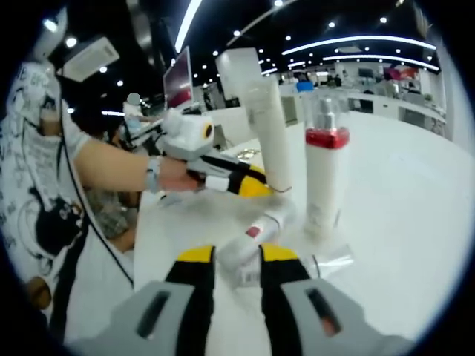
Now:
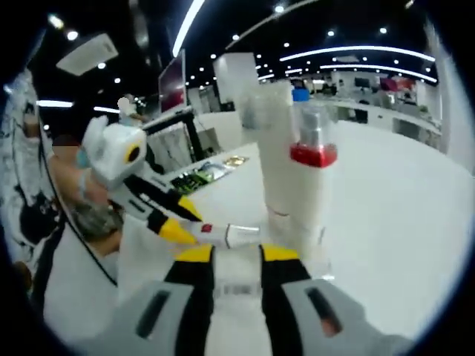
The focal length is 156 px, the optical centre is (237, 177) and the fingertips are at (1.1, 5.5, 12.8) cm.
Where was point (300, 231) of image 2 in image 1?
[317, 214]
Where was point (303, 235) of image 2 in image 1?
[320, 218]
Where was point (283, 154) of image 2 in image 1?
[298, 140]
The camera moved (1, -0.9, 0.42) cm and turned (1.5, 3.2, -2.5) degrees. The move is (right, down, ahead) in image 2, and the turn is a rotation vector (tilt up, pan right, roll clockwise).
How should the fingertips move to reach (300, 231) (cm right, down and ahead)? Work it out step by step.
Match in image 1: (317, 214)
Lens distortion: large, but it has little effect on this depth
Without the rotation = (317, 214) rotated by (-1.5, -3.2, 2.5) degrees = (305, 221)
Disparity in y = 221 - 231 = -10 px
Pixels from centre = 221 - 177 = 44 px
Depth = (focal length * move down - pixels from centre * move ahead) / disparity = (156 * (-0.9) - 44 * 0.42) / (-10) = (-140.4 - 18.48) / (-10) = -158.88 / (-10) = 15.9 cm
Right of the camera ≈ 7.1 cm
Down from the camera ≈ 6.1 cm
From the fingertips = (right, down, depth) - fingertips = (7.1, 6.1, 15.9) - (1.1, 5.5, 12.8) = (6.0, 0.6, 3.1) cm
Between the fingers? no
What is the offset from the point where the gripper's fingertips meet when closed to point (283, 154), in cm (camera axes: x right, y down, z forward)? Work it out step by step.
Match in image 1: (298, 140)
Lens distortion: small
Without the rotation = (298, 140) rotated by (-1.5, -3.2, 2.5) degrees = (289, 147)
Disparity in y = 147 - 154 = -7 px, too small to triangulate
Estimated depth ≈ 15.1 cm
Right of the camera ≈ 4.7 cm
Down from the camera ≈ -2.3 cm
From the fingertips = (right, down, depth) - fingertips = (4.7, -2.3, 15.1) - (1.1, 5.5, 12.8) = (3.6, -7.8, 2.3) cm
Between the fingers? no
